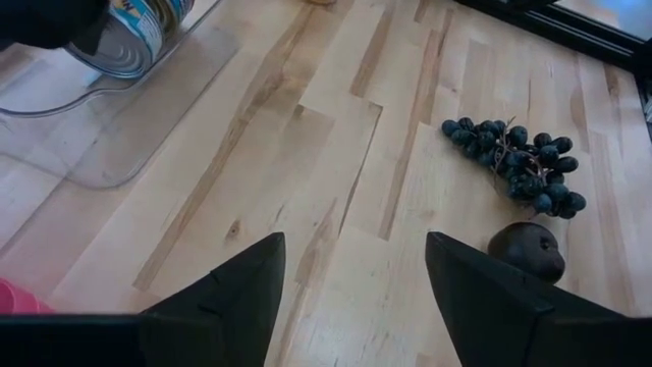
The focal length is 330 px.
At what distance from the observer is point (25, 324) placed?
0.114 feet

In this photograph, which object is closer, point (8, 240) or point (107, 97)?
point (8, 240)

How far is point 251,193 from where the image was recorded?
0.292 meters

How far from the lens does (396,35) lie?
446 mm

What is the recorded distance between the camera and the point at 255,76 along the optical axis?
0.359 meters

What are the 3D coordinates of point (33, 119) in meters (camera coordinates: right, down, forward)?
(-0.257, -0.058, 0.284)

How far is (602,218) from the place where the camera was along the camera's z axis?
36.0 cm

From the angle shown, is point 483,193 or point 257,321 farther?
point 483,193

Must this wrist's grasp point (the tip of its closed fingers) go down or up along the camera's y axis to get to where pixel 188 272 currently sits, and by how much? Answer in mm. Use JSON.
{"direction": "down", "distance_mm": 47}

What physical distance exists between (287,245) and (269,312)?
0.192 metres

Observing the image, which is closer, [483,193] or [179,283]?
[179,283]

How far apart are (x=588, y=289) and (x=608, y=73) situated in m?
0.383

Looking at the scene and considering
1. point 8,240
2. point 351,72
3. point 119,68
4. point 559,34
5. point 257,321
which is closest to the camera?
point 257,321

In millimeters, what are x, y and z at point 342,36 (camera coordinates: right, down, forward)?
(18, -193, 422)

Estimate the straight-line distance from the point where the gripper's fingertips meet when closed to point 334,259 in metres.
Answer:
0.174

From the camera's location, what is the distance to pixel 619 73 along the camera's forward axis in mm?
514

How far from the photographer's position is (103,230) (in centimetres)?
25.3

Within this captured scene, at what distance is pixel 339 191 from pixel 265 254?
8.97 inches

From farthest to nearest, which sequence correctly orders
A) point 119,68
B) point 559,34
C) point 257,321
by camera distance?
point 559,34 → point 119,68 → point 257,321

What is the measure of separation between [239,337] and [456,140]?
34.1cm

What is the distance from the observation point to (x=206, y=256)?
25.9 centimetres

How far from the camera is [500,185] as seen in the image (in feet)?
1.157

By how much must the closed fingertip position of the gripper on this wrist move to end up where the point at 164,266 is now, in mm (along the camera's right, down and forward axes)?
(-135, 42, 140)

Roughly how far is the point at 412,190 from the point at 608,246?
0.726 feet

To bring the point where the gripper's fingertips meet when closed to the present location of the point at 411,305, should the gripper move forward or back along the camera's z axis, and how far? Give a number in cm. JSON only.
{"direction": "forward", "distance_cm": 16.3}

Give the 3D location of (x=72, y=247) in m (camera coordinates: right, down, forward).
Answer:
(-0.190, 0.045, 0.243)

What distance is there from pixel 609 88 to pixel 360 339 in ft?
1.743
